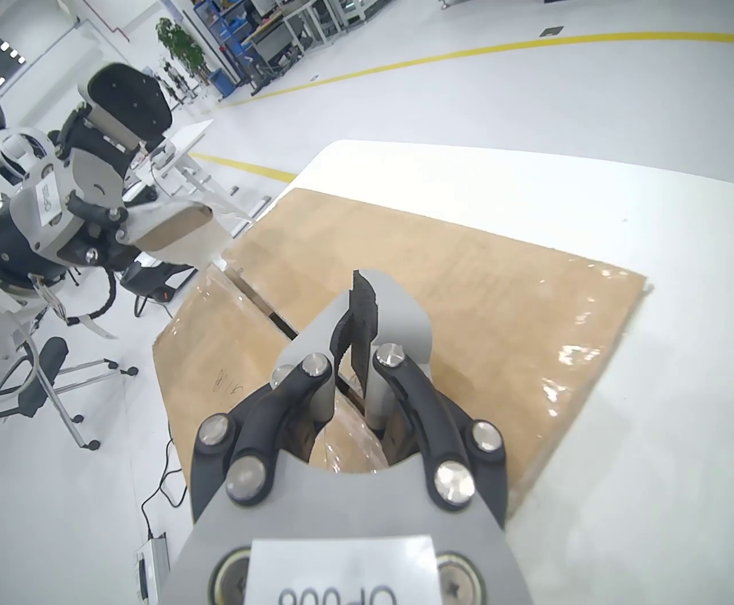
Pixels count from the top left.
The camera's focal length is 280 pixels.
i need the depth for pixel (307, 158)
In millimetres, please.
2223 millimetres
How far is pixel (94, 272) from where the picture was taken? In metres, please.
3.358 metres
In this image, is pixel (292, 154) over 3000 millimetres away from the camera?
nope
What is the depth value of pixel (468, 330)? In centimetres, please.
13.2 centimetres
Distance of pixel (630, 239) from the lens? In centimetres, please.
26.2 centimetres
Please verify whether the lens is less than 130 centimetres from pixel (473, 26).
nope
